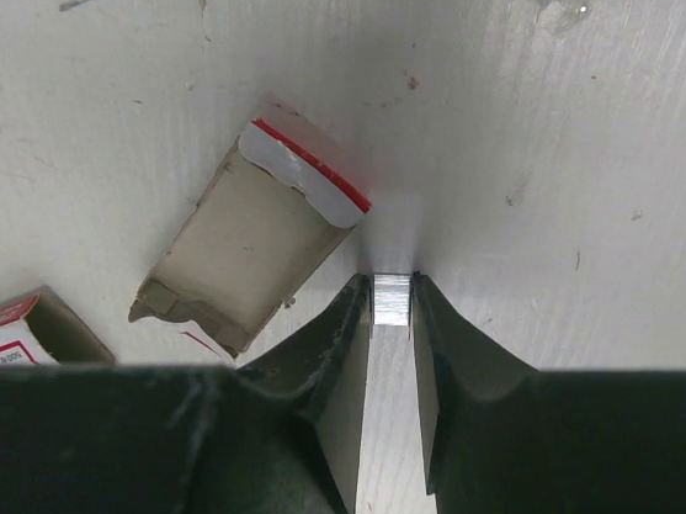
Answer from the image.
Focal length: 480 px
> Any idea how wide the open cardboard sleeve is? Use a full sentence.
The physical width of the open cardboard sleeve comes out to 3.8 centimeters.
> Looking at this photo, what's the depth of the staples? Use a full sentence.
In camera coordinates, the staples has a depth of 15.4 centimeters.
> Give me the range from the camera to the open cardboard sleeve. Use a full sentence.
Seen from the camera, the open cardboard sleeve lies at a depth of 14.4 centimeters.
